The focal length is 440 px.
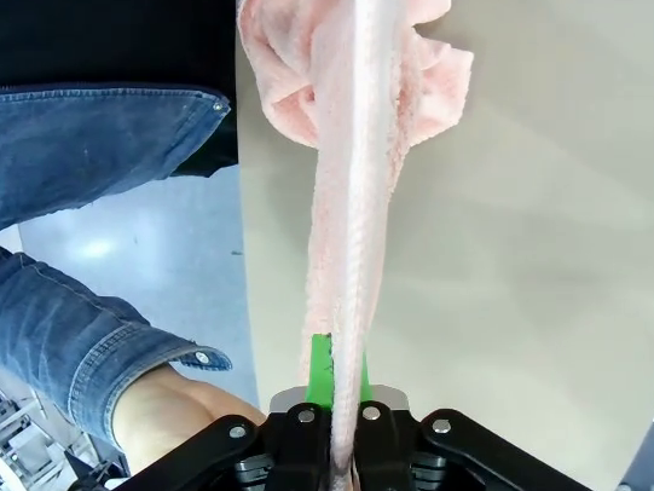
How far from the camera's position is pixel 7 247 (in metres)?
2.871

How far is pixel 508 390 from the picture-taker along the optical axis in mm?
510

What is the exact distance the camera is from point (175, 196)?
1857mm

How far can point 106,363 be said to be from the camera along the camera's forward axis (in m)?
0.253

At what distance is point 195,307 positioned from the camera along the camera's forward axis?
6.672 ft

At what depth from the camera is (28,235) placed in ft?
8.686

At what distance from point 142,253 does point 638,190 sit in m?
2.128

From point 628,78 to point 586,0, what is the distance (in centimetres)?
8.9

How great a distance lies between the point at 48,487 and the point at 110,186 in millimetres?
4717

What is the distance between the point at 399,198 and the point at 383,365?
9.17 inches

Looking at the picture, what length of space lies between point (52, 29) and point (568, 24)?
1.587ft

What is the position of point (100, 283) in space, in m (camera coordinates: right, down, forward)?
(-1.339, 0.226, 2.355)

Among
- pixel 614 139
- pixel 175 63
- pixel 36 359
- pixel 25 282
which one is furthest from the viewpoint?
pixel 175 63

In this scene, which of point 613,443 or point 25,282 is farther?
point 613,443

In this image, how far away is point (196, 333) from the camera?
2.098 m

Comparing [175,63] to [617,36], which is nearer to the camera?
[617,36]

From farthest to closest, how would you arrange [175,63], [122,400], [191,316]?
[191,316], [175,63], [122,400]

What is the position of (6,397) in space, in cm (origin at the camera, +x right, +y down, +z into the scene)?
(-403.4, 189.8, 421.9)

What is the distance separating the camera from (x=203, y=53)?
1.509 feet

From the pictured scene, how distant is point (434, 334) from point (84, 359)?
0.405 m

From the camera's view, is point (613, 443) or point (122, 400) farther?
point (613, 443)

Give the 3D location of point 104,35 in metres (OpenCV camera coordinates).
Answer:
(-0.208, -0.193, 0.338)

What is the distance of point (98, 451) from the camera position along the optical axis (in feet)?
10.547
